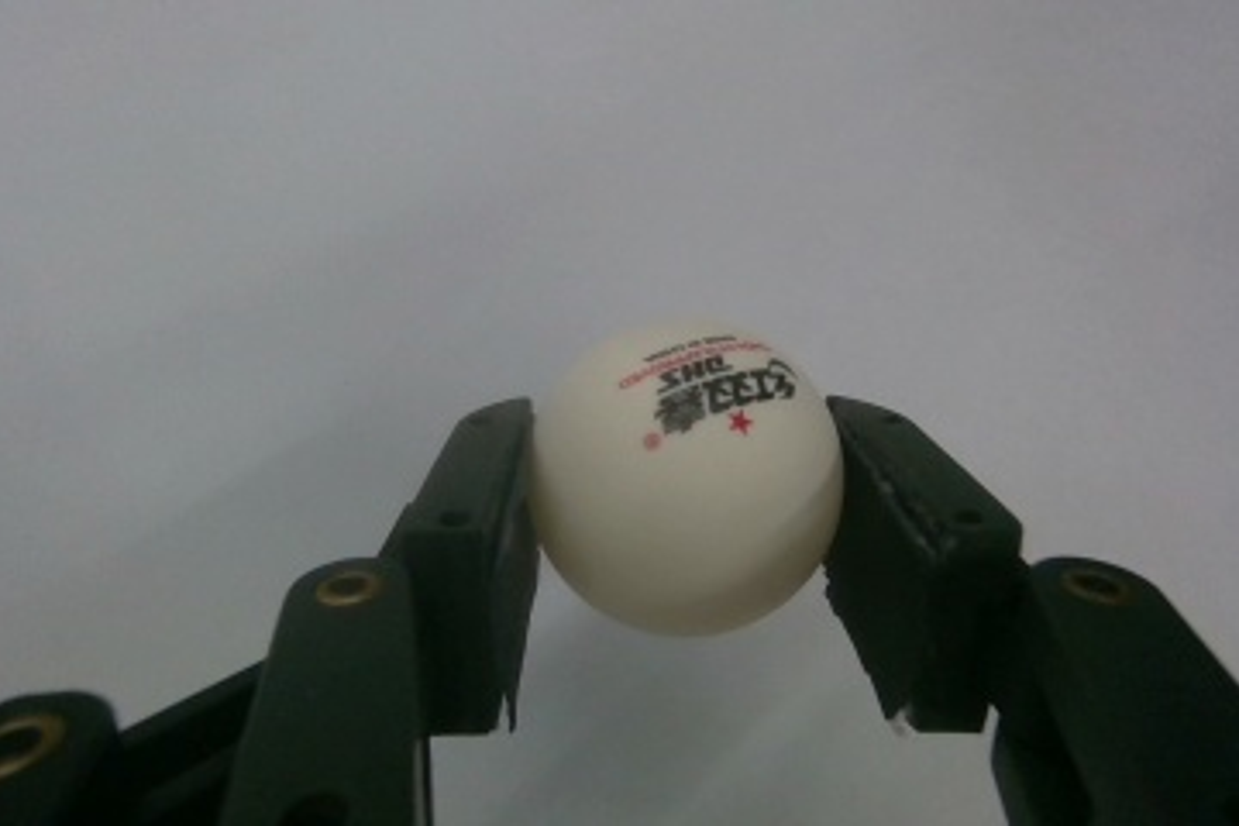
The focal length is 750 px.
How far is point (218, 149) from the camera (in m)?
0.197
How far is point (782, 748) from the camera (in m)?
0.144
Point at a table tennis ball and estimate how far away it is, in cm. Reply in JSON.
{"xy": [683, 452], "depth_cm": 6.7}
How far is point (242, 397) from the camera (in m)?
0.164
